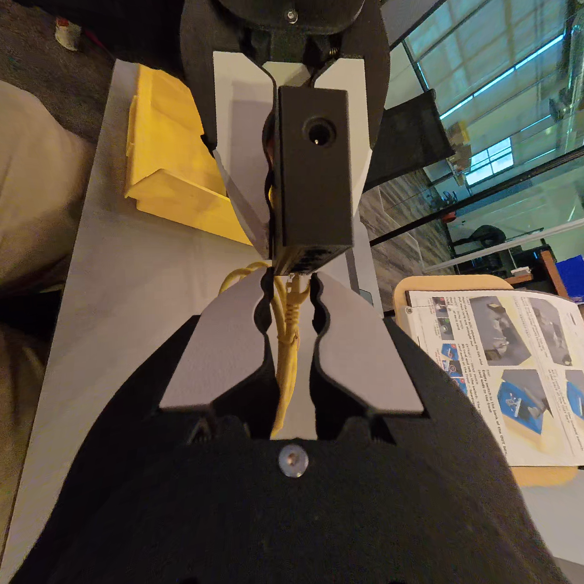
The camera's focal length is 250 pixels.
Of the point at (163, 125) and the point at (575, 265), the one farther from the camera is the point at (575, 265).
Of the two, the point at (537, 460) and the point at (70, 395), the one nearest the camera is the point at (70, 395).
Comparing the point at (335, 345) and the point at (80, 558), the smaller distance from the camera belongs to the point at (80, 558).
